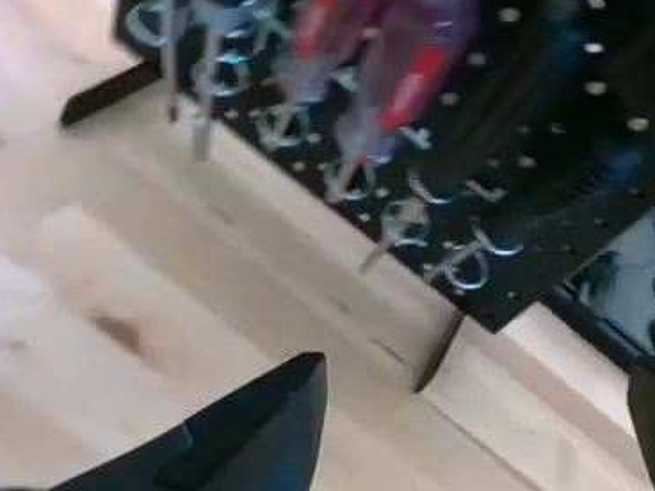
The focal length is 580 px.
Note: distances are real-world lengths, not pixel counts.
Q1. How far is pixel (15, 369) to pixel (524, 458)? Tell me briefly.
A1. Estimated: 28.4 centimeters.

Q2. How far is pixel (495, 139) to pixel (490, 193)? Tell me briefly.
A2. Estimated: 3.3 centimeters.

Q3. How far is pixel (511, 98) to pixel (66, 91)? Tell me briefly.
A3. Estimated: 27.7 centimeters.

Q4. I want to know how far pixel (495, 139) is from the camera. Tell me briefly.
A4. Roughly 23.2 centimeters.

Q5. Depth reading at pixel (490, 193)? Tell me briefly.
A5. 25.8 centimeters.

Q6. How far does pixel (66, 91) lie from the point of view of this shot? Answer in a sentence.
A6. Pixel (66, 91) sits about 37.5 centimeters away.

